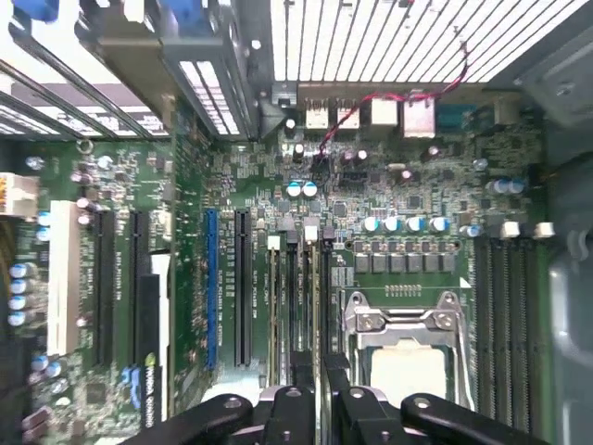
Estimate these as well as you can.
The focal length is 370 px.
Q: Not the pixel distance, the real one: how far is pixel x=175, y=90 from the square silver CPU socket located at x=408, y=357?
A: Around 18.5cm.
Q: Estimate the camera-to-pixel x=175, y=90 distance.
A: Around 14.9cm.
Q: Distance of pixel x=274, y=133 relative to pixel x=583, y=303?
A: Around 20.3cm.
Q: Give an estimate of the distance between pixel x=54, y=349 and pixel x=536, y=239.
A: Around 28.1cm.
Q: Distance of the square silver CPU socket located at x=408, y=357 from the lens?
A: Around 21.2cm.
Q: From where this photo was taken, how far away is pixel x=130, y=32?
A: Around 11.4cm.
